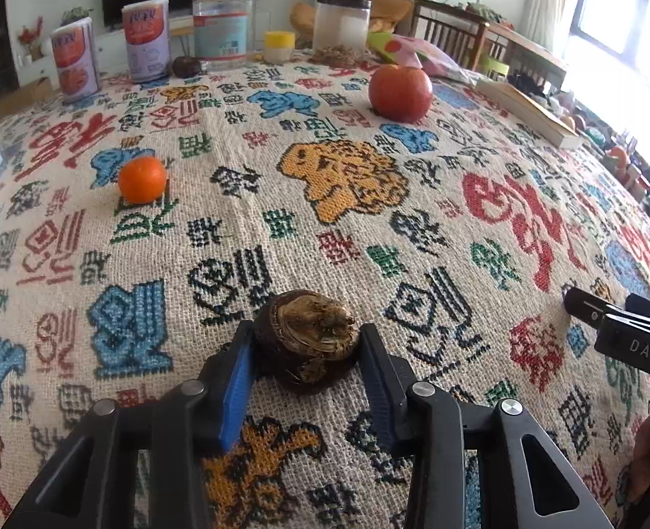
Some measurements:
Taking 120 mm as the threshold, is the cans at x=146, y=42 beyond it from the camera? yes
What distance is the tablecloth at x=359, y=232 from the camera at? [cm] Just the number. 17.3
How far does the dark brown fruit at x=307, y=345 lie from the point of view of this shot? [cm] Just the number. 10.3
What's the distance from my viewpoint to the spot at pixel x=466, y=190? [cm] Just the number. 22.2
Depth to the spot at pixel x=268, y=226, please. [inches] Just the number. 6.6
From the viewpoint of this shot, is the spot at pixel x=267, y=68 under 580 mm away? yes
